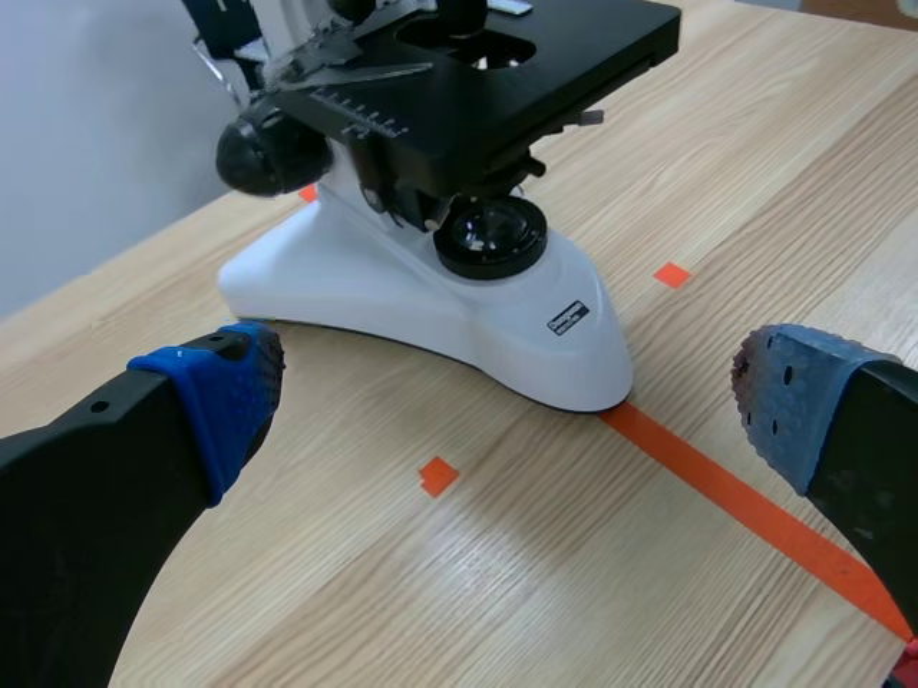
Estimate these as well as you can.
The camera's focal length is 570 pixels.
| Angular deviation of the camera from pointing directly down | 41 degrees |
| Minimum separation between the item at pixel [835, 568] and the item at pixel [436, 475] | 89 millimeters |
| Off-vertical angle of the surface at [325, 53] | 84 degrees |
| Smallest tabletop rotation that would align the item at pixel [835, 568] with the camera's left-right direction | 49 degrees |
